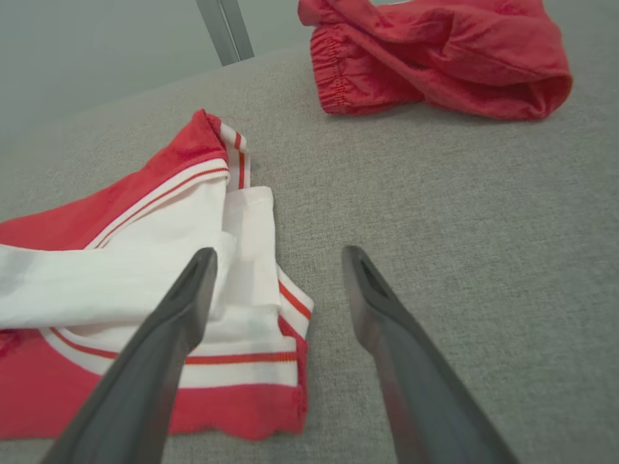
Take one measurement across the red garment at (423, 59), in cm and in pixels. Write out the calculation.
Physical size: about 13.0 cm
Edge pixels: (313, 59), (566, 59)
Size in pixels = 566 - 313 = 253 px
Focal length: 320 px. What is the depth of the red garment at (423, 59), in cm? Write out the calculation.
Depth = focal length * physical size / size in pixels = 320 * 13.0 / 253 = 16.4 cm
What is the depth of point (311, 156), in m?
0.198
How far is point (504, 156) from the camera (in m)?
0.162
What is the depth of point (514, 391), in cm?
11.0
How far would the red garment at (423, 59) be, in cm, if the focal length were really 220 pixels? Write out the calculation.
Depth = focal length * physical size / size in pixels = 220 * 13.0 / 253 = 11.3 cm
